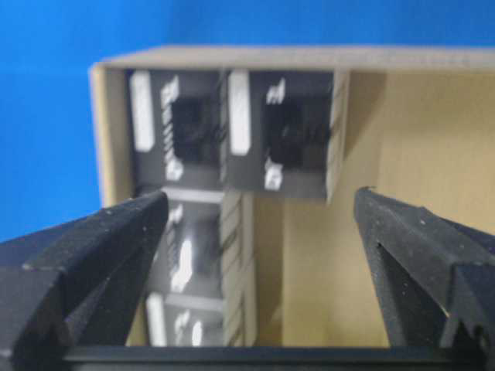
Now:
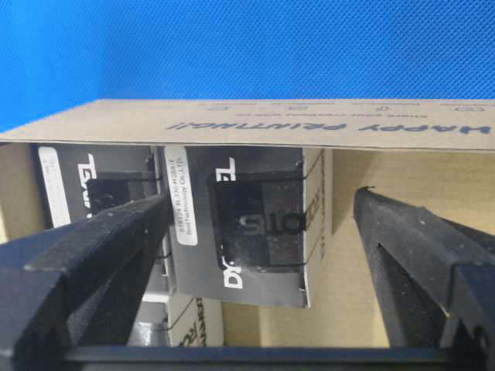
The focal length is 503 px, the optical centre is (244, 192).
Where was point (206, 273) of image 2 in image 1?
[254, 174]
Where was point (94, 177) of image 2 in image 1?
[174, 99]
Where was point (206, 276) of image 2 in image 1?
[254, 176]
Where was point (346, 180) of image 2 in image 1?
[360, 116]
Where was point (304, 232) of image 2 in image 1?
[329, 141]
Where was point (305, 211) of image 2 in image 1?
[331, 126]
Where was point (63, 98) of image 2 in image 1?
[134, 47]
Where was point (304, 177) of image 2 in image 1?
[333, 98]
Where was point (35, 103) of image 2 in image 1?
[110, 51]
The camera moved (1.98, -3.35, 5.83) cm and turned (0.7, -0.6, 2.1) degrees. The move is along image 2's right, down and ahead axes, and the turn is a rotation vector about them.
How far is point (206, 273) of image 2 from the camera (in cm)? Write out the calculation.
Match in image 1: (254, 174)
Lens distortion: small
Corrected for the turn = (254, 174) rotated by (-0.7, 0.6, -2.1) degrees = (259, 180)
Parallax in y = 180 - 273 = -93 px
Pixels from centre = 180 - 192 = -12 px
Depth = (focal length · move down - pixels from centre · move ahead) / parallax = (503 · (-3.35) - (-12) · 5.83) / (-93) = (-1685.05 - (-69.96)) / (-93) = -1615.09 / (-93) = 17.4 cm
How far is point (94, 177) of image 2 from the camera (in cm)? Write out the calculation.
Match in image 1: (174, 99)
Lens distortion: small
Corrected for the turn = (174, 99) rotated by (-0.7, 0.6, -2.1) degrees = (176, 108)
Parallax in x = 176 - 94 = 82 px
Pixels from centre = 176 - 244 = -68 px
Depth = (focal length · move right - pixels from centre · move ahead) / parallax = (503 · 1.98 - (-68) · 5.83) / 82 = (995.94 - (-396.44)) / 82 = 1392.38 / 82 = 17.0 cm
